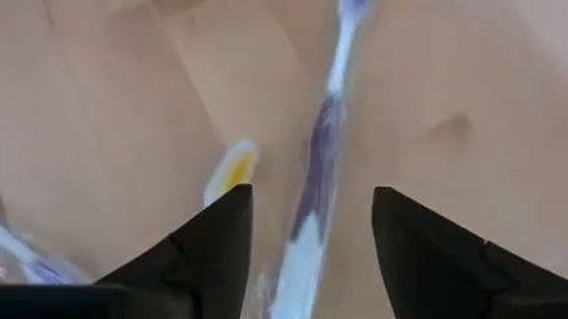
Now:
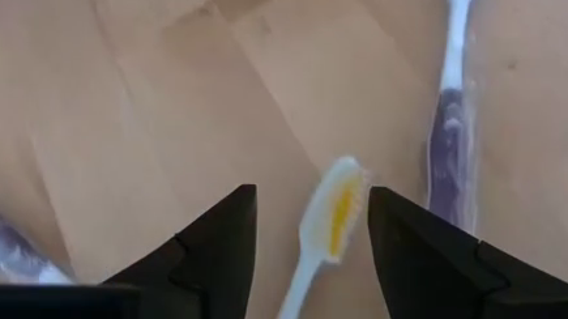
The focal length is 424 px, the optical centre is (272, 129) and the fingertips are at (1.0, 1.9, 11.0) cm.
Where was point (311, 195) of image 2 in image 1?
[215, 168]
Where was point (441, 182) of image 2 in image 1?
[316, 164]
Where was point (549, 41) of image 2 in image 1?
[408, 64]
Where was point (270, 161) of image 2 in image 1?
[187, 138]
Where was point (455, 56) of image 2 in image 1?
[338, 70]
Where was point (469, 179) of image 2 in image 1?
[335, 164]
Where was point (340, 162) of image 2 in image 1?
[241, 144]
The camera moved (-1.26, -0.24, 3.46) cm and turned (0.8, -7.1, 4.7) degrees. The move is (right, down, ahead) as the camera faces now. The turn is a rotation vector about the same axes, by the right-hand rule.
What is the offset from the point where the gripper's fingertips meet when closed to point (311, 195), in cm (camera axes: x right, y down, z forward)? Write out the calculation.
In image 1: (215, 168)
Lens distortion: small
With the camera's turn undone = (215, 168) rotated by (-0.8, 7.1, -4.7) degrees = (271, 176)
Shift in x = 271 - 311 = -40 px
Pixels from centre = 271 - 272 = -1 px
Depth = (focal length * move right - pixels from centre * move ahead) / shift = (424 * (-1.26) - (-1) * 3.46) / (-40) = (-534.24 - (-3.46)) / (-40) = -530.78 / (-40) = 13.3 cm
Right of the camera = (x - centre x) * depth / focal length = (311 - 272) * 13.3 / 424 = 1.2 cm
Down from the camera = (y - centre y) * depth / focal length = (195 - 129) * 13.3 / 424 = 2.1 cm
Offset = (right, down, depth) - fingertips = (1.2, 2.1, 13.3) - (1.0, 1.9, 11.0) = (0.2, 0.2, 2.3) cm
Would the fingertips close on that exact spot? no
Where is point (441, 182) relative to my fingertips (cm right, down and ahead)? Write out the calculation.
In image 1: (316, 164)
Lens distortion: small
With the camera's turn undone = (316, 164) rotated by (-0.8, 7.1, -4.7) degrees = (373, 165)
Shift in x = 373 - 441 = -68 px
Pixels from centre = 373 - 272 = 101 px
Depth = (focal length * move right - pixels from centre * move ahead) / shift = (424 * (-1.26) - 101 * 3.46) / (-68) = (-534.24 - 349.46) / (-68) = -883.7 / (-68) = 13.0 cm
Right of the camera = (x - centre x) * depth / focal length = (441 - 272) * 13.0 / 424 = 5.2 cm
Down from the camera = (y - centre y) * depth / focal length = (182 - 129) * 13.0 / 424 = 1.6 cm
Offset = (right, down, depth) - fingertips = (5.2, 1.6, 13.0) - (1.0, 1.9, 11.0) = (4.2, -0.3, 2.0) cm
Would the fingertips close on that exact spot? no
